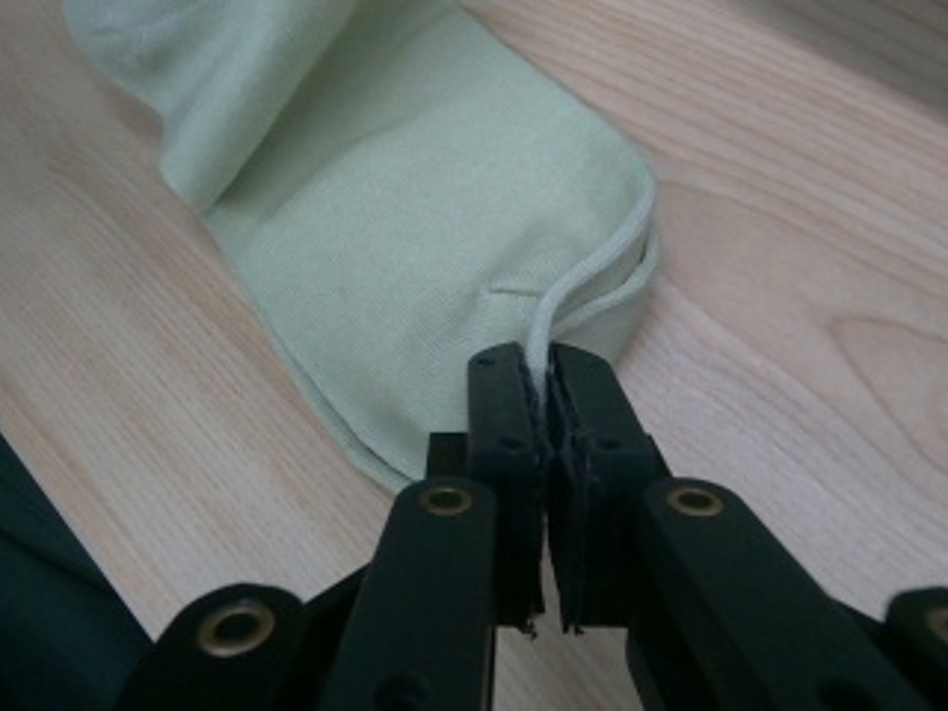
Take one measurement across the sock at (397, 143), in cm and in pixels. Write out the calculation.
Physical size: about 7.7 cm
Opposite edges: (225, 255), (524, 63)
Apparent size = sqrt((524 - 225)^2 + (255 - 63)^2) = 355 px
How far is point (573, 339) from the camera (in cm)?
10.4
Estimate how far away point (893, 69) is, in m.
0.125
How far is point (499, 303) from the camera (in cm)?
11.5
